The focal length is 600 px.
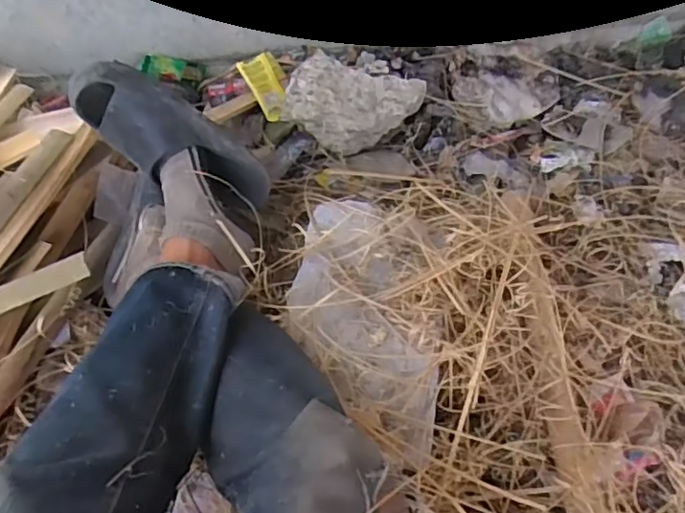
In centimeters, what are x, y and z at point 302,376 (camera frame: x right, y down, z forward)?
(-4.1, 12.2, 61.2)

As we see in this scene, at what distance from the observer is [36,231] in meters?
0.806

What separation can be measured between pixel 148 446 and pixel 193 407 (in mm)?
70

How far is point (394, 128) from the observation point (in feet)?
3.461

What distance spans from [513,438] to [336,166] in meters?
0.533

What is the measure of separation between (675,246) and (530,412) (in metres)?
0.387

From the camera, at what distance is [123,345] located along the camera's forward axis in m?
0.592

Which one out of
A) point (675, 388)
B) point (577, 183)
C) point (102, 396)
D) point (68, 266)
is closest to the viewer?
point (102, 396)

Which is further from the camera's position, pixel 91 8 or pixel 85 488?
pixel 91 8

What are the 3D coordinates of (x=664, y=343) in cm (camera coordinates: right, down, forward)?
(42.3, 11.4, 78.9)

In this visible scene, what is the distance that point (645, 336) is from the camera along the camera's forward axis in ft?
2.578

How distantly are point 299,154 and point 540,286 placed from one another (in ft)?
1.626

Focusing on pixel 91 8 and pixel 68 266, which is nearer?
pixel 68 266

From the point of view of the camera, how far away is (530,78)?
1154 millimetres

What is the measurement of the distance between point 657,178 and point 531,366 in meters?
0.518

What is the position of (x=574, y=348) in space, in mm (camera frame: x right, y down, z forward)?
(302, 120, 782)

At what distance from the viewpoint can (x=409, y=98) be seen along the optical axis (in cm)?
104.4

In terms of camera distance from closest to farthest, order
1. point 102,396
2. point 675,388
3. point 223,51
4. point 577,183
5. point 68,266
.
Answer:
point 102,396, point 68,266, point 675,388, point 577,183, point 223,51

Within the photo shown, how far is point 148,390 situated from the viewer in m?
0.573

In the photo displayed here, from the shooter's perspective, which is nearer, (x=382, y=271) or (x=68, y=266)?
(x=68, y=266)

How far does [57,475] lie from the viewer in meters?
0.467

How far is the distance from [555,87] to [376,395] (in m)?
0.772

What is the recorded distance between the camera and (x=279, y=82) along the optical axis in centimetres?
107.3
